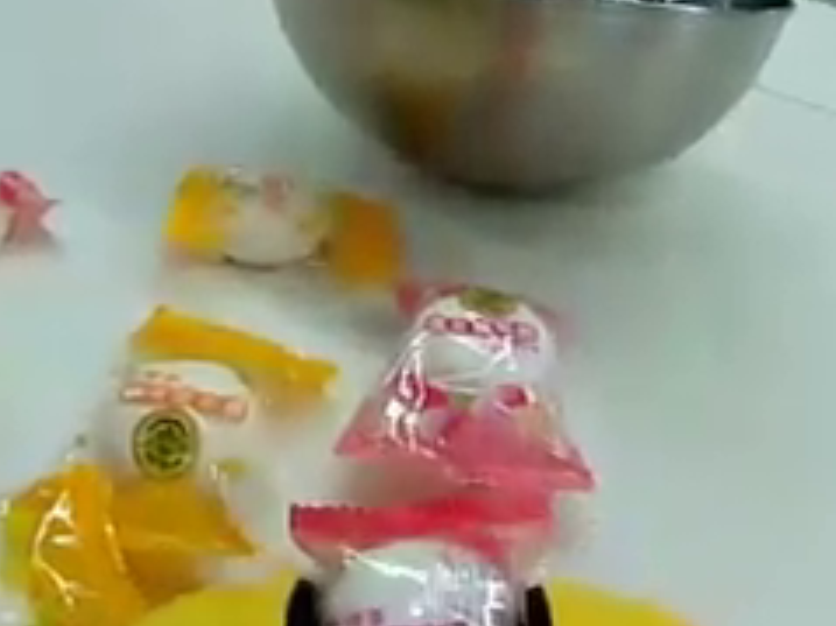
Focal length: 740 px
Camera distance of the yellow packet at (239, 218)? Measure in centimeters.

21.0 cm

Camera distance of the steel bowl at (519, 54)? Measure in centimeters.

18.9 cm

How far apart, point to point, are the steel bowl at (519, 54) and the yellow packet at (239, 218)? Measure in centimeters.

9.2 cm

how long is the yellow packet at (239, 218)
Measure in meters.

0.073 m

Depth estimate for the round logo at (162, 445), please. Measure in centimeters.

13.2 cm

